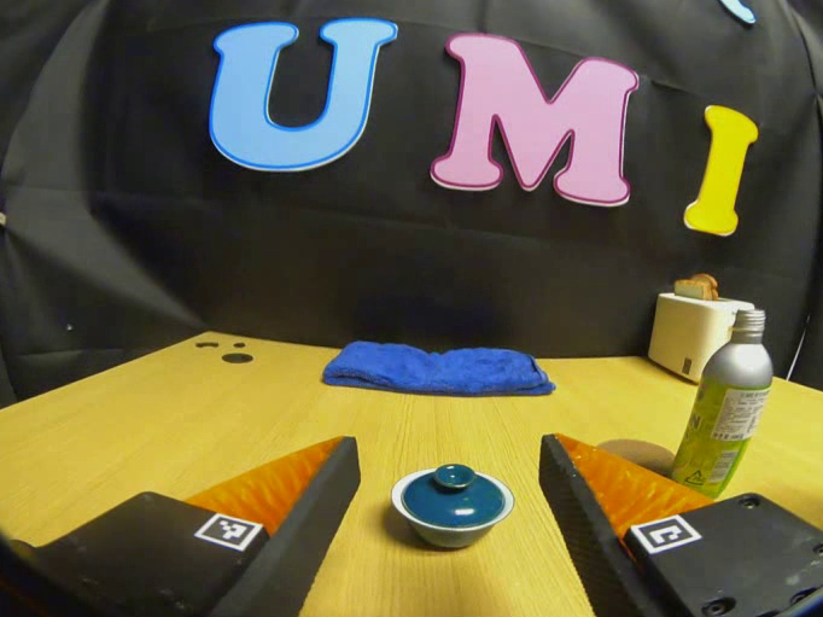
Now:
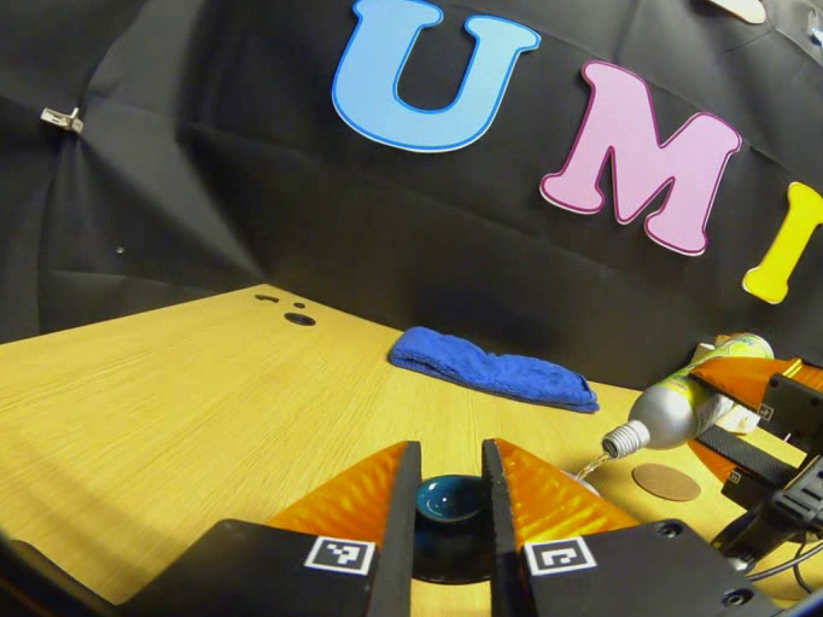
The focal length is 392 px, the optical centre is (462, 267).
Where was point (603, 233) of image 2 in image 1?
[512, 204]
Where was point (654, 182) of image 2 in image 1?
[552, 140]
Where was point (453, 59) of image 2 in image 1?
[315, 70]
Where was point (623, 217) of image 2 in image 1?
[527, 184]
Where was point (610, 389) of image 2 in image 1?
[572, 363]
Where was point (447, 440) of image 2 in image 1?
[371, 448]
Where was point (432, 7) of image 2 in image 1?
[287, 25]
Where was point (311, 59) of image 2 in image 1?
[187, 105]
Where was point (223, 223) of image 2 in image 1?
[152, 281]
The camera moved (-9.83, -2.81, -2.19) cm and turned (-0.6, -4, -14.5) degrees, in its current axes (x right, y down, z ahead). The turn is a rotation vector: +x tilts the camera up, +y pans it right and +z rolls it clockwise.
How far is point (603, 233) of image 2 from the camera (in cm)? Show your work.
Match in image 1: (512, 204)
Lens distortion: too large to triangulate
Estimated depth ≈ 69.4 cm
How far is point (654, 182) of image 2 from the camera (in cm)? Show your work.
Match in image 1: (552, 140)
Lens distortion: too large to triangulate
Estimated depth ≈ 67.4 cm
